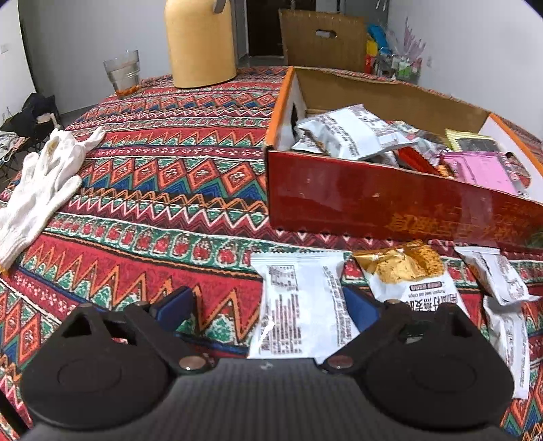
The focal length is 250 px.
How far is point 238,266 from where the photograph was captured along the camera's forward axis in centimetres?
17.3

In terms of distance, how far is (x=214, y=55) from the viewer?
41.0cm

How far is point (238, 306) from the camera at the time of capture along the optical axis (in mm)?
153

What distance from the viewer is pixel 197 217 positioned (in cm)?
20.3

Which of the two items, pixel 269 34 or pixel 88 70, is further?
pixel 269 34

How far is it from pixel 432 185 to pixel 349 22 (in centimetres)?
113.2

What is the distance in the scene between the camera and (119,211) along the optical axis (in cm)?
21.2

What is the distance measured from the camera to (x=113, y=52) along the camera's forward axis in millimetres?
2024

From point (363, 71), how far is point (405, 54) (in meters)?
1.340

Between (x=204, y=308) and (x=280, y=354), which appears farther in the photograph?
(x=204, y=308)

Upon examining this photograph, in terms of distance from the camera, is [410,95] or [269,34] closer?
[410,95]

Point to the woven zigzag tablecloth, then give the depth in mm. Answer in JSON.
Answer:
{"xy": [163, 176], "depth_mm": 244}

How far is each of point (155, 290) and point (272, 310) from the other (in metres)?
0.085

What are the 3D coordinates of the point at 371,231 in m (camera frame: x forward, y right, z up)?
(0.179, 0.077, -0.003)

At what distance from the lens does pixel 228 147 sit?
0.907 feet

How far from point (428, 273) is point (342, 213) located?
0.071m

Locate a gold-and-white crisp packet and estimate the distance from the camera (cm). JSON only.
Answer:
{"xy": [407, 271], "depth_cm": 13.7}

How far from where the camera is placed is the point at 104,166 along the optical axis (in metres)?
0.269

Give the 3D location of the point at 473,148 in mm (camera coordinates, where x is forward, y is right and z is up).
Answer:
(231, 261, 100)
